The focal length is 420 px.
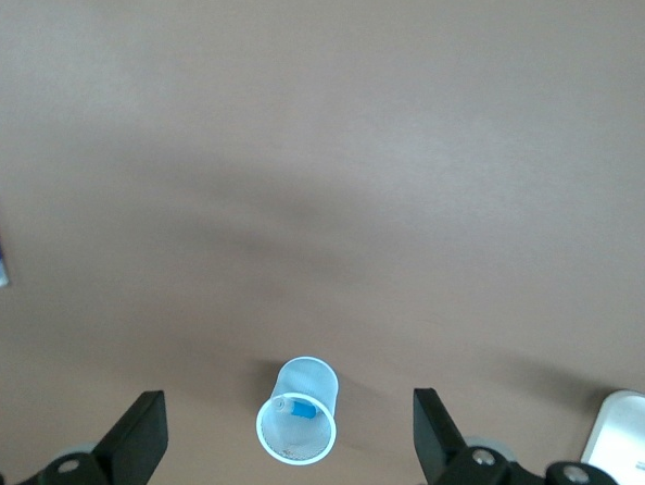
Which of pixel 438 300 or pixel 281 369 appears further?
pixel 281 369

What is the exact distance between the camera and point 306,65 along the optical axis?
493mm

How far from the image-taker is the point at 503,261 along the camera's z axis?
50.6 cm

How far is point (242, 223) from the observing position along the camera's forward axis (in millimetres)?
532

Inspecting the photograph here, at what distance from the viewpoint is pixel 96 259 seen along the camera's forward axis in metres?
0.562

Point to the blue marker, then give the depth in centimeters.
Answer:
(295,410), 54.5 centimeters

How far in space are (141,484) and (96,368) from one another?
547 millimetres

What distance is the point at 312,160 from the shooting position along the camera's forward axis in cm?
51.0

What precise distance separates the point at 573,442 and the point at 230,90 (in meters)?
0.615

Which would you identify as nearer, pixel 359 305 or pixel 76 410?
pixel 359 305

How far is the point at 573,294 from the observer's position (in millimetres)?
503

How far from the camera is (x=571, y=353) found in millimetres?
515

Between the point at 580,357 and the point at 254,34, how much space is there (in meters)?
0.554

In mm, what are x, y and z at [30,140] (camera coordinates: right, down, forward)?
(-385, -134, 545)

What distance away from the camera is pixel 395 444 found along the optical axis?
22.07 inches

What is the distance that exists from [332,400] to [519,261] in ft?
0.920

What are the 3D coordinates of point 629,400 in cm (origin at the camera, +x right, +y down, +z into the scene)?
(36.7, 18.9, 50.3)
